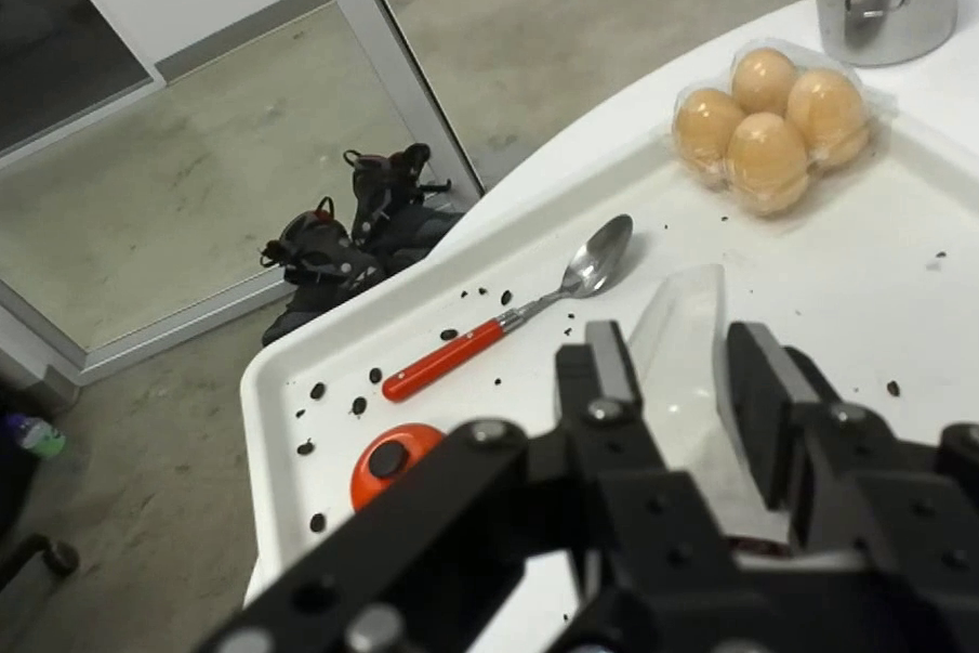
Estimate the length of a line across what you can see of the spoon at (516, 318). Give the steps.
Real size ≈ 17.6 cm
Opposite edges: (403, 400), (630, 238)
Apparent size = √((630 - 403)² + (400 - 238)²) = 279 px
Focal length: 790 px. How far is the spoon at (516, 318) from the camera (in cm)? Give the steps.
Distance from the camera = focal length · real size / apparent size = 790 · 17.6 / 279 = 49.8 cm
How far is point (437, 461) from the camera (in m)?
0.113
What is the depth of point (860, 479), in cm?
10.5
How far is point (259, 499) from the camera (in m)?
0.459
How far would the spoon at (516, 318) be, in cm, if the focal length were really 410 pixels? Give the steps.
Distance from the camera = focal length · real size / apparent size = 410 · 17.6 / 279 = 25.9 cm
